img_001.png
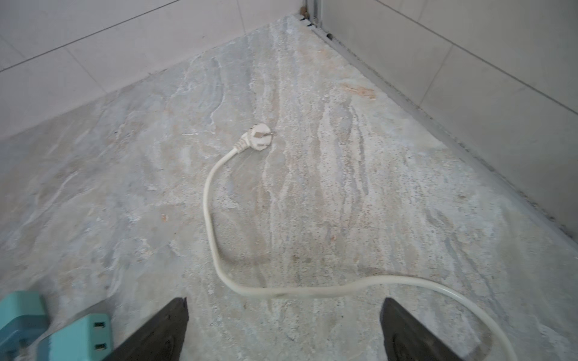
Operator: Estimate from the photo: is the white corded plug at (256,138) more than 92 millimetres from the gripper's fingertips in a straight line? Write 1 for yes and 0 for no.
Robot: 1
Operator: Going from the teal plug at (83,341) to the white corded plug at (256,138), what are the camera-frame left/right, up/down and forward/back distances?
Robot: Right: 145 millimetres, up: 189 millimetres, forward: 80 millimetres
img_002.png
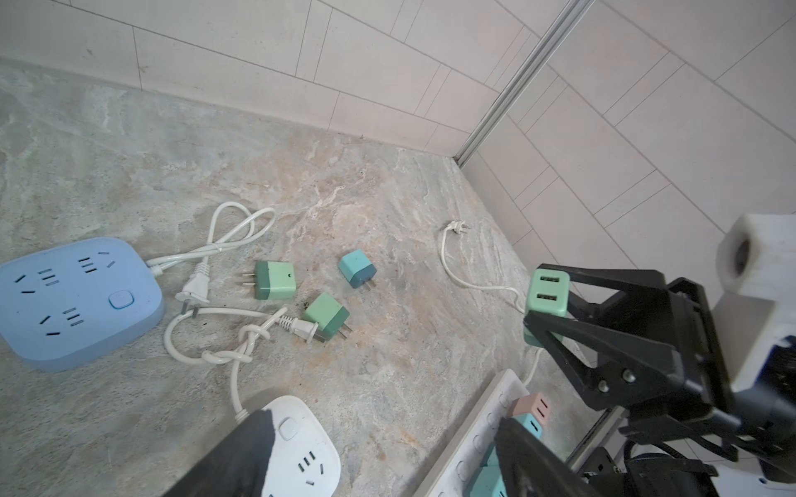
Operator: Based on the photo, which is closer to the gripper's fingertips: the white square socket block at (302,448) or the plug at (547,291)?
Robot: The plug
